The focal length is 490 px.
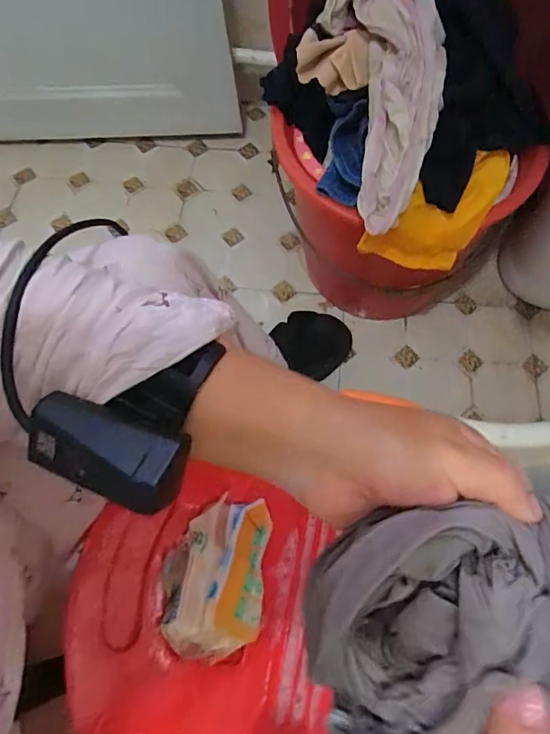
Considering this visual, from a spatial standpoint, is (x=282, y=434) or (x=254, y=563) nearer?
(x=282, y=434)

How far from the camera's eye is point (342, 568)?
229mm

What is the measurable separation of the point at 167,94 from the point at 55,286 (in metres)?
0.707

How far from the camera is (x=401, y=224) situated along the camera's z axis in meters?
0.470

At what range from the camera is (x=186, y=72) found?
2.495 feet

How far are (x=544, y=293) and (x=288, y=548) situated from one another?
0.597 m

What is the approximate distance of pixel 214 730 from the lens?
1.303ft

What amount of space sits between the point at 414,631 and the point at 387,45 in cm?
45.9

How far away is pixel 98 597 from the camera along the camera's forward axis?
0.399 meters

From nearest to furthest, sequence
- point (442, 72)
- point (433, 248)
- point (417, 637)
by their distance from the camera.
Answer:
point (417, 637)
point (442, 72)
point (433, 248)

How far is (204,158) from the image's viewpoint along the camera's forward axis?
90.1 centimetres

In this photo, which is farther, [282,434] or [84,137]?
[84,137]

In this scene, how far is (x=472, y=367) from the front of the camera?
2.448 feet

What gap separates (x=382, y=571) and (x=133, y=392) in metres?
0.135

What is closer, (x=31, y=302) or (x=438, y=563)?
(x=438, y=563)

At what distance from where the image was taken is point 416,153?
41.1cm

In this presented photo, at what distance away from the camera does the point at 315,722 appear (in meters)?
0.415

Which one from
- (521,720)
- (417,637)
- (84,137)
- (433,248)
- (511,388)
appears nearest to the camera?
(521,720)

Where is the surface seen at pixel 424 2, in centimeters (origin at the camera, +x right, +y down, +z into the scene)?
(13.4, -32.8, 39.4)

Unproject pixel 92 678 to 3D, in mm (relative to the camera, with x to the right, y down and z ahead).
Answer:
(-125, 215, 386)

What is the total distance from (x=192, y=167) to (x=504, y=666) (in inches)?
34.90

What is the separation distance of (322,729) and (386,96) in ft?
1.709

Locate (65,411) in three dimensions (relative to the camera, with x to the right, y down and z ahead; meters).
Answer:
(-0.092, 0.018, 0.232)
